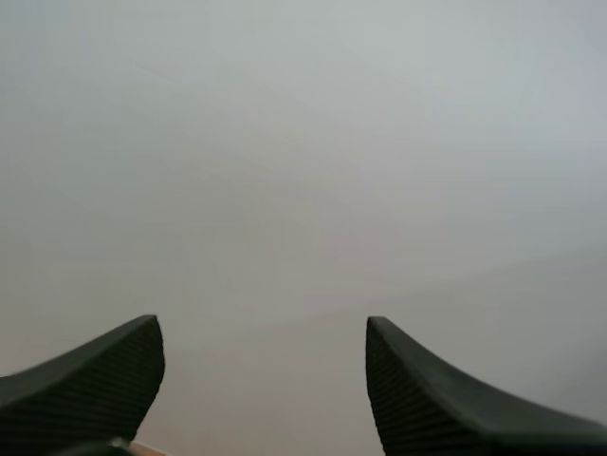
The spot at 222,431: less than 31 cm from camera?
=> No.
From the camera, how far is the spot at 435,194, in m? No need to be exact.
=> 0.39 m.
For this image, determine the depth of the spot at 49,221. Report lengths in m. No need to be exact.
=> 0.47 m.
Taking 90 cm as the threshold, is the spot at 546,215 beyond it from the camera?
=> No.
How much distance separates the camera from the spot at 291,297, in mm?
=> 457 mm.
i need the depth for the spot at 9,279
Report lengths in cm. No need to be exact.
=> 52 cm.
